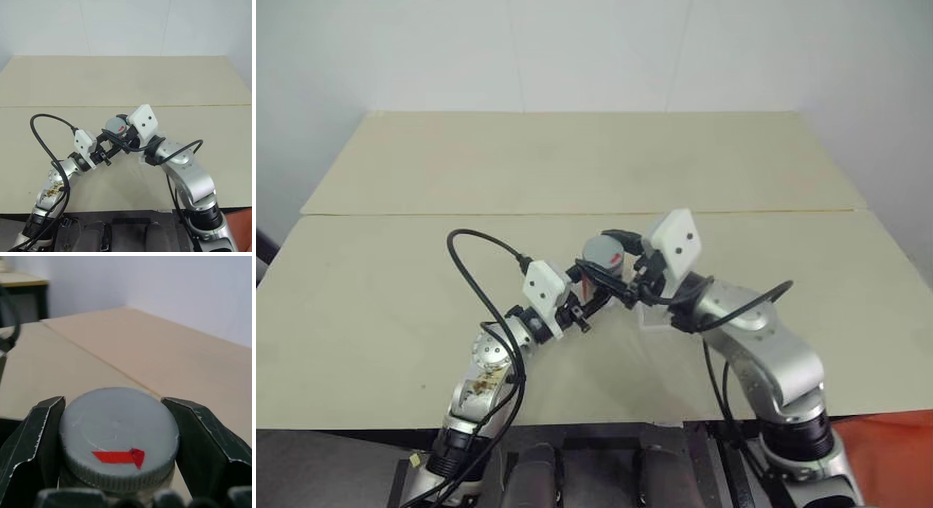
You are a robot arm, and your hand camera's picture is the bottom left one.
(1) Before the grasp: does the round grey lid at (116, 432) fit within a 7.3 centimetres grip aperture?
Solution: yep
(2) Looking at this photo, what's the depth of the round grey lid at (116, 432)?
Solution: 7.6 centimetres
